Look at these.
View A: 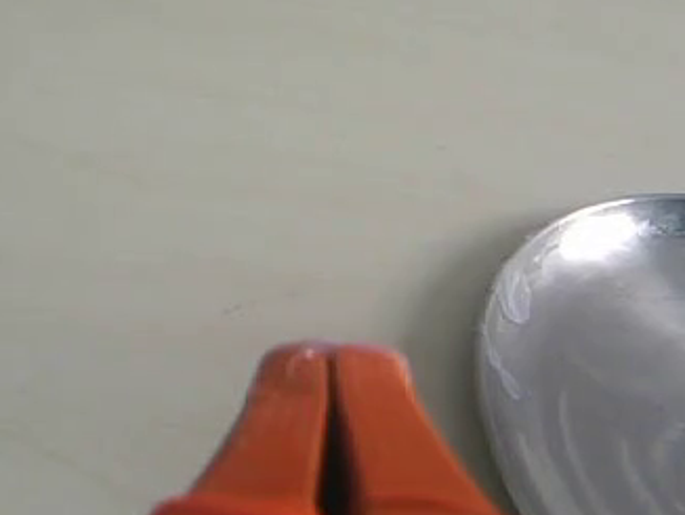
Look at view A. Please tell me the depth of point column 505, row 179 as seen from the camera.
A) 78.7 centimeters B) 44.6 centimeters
B
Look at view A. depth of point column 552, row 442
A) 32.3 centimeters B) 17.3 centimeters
A
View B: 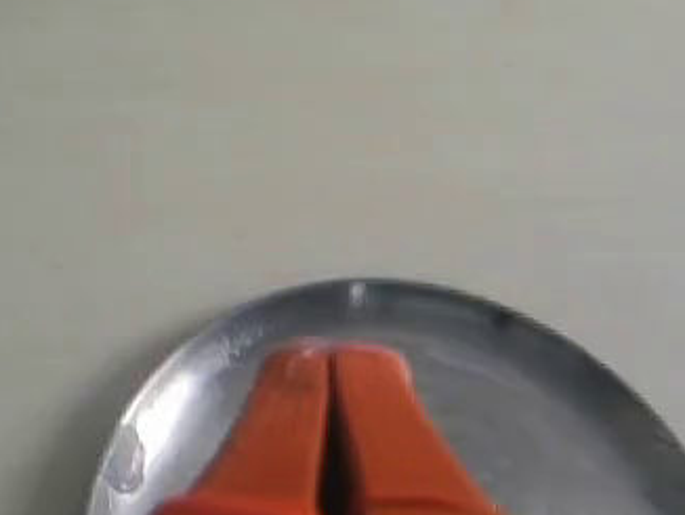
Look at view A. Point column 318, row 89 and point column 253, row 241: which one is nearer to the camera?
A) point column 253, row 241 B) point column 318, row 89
A
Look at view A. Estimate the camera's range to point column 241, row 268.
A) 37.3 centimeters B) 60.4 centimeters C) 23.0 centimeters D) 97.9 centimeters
A
